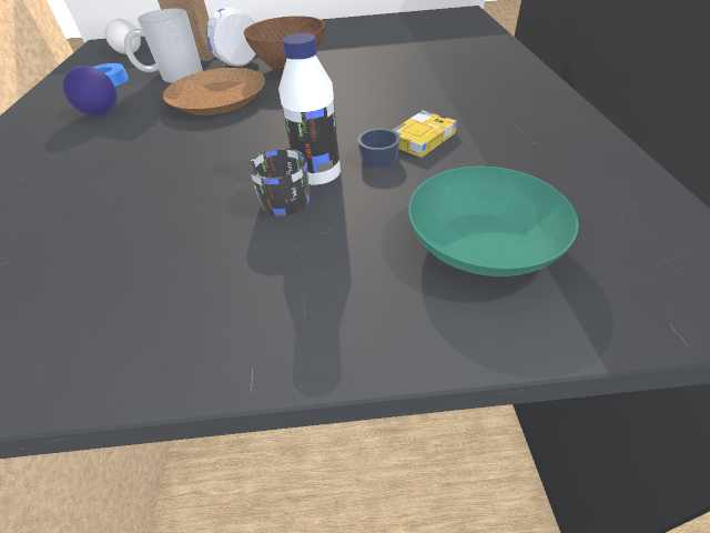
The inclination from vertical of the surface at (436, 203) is 48 deg.
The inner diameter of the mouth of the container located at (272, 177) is 2 inches.
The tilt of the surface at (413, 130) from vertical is 90 deg.
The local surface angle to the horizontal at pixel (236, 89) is 0 deg.
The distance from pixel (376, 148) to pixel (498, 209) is 6 inches.
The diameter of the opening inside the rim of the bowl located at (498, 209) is 5 inches.
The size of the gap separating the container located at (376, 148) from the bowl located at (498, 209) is 3 inches.
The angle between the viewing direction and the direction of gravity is 44 deg.
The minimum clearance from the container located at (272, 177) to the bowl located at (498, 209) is 4 inches.
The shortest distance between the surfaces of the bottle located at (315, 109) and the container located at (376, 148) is 1 inch.
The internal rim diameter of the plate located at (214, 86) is 6 inches.
